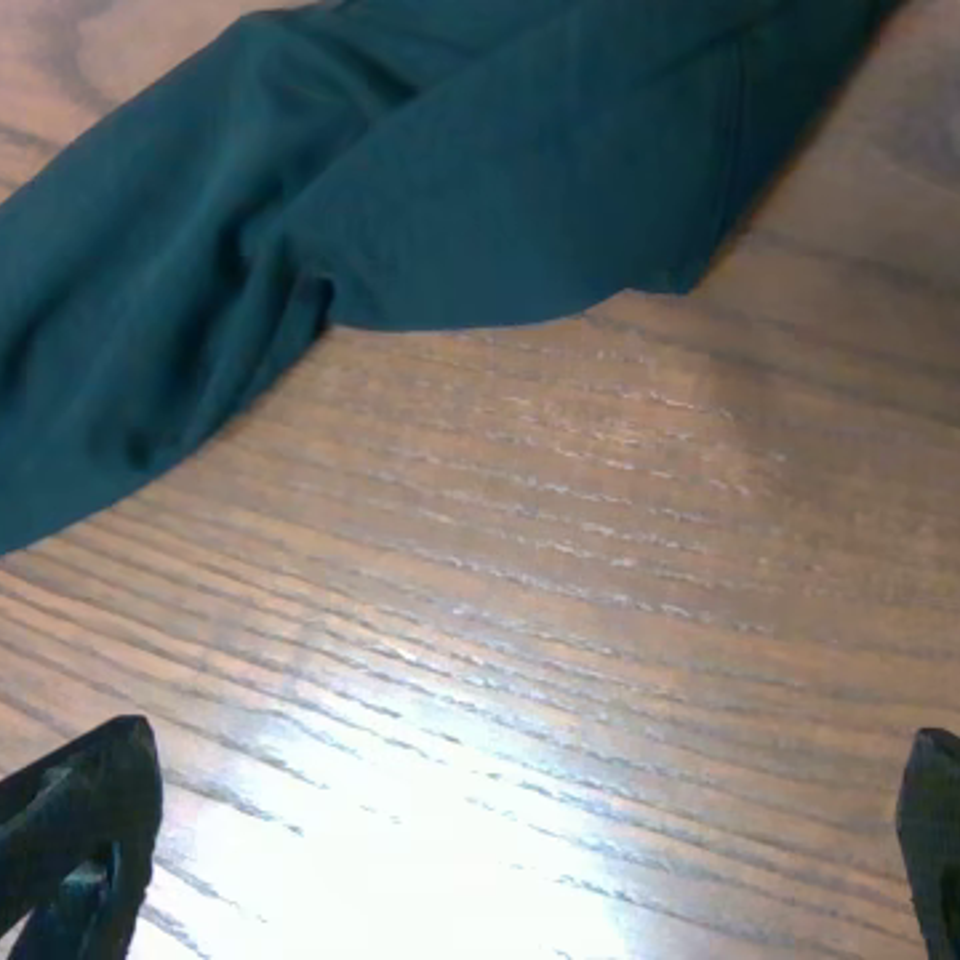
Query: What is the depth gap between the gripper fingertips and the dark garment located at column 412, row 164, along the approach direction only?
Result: 15.7 centimetres
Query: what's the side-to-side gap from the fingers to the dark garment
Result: 3.1 centimetres to the left
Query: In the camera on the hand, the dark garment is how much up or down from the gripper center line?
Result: 5.2 centimetres up
